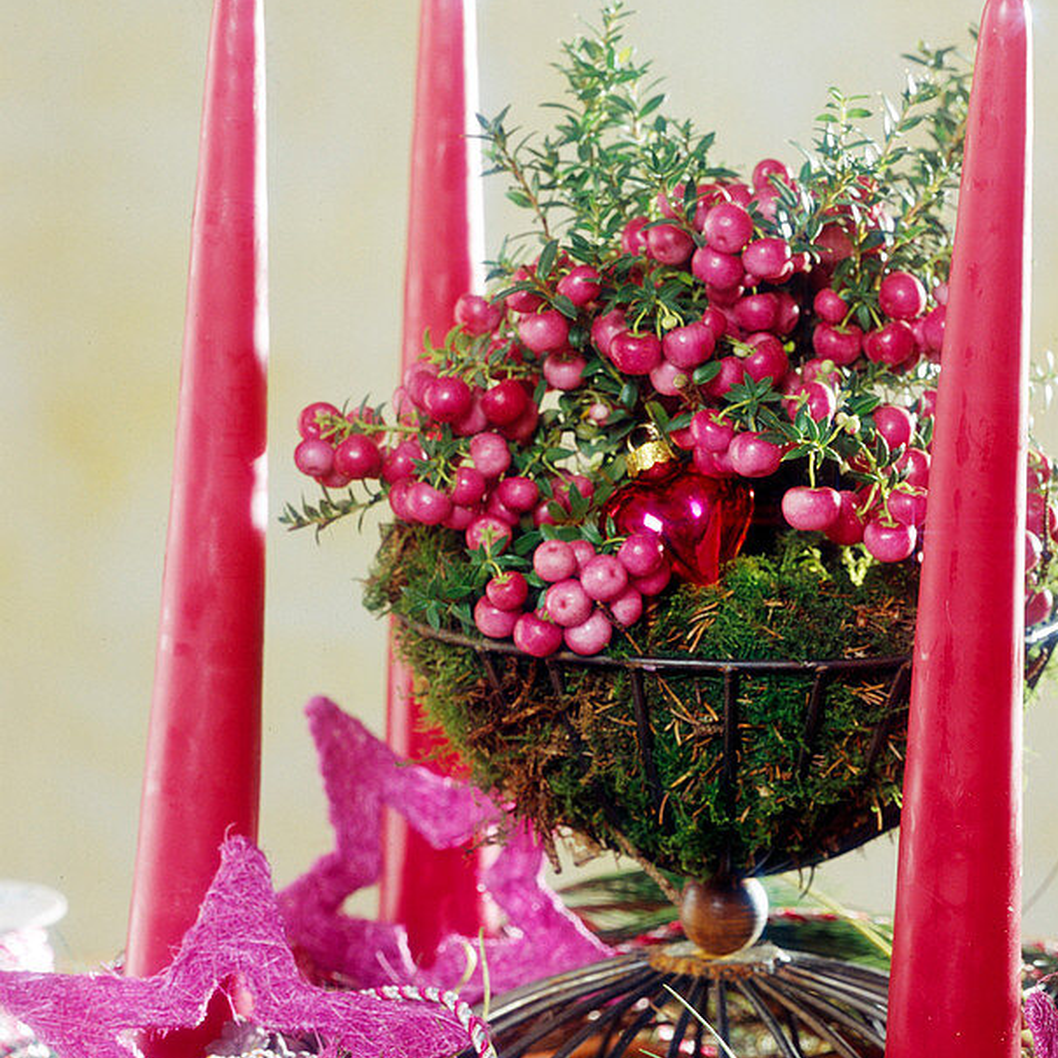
- the wire basket near x=691, y=747 z distance from camera: 73.6cm
- nearer of the pink felt star near x=441, y=826 and the red glass heart ornament near x=686, y=516: the red glass heart ornament
- depth at the pink taper candle near x=969, y=682: 68.1cm
- straight-line distance the red glass heart ornament near x=686, y=516 to the wire basket near x=691, y=747: 5.4cm
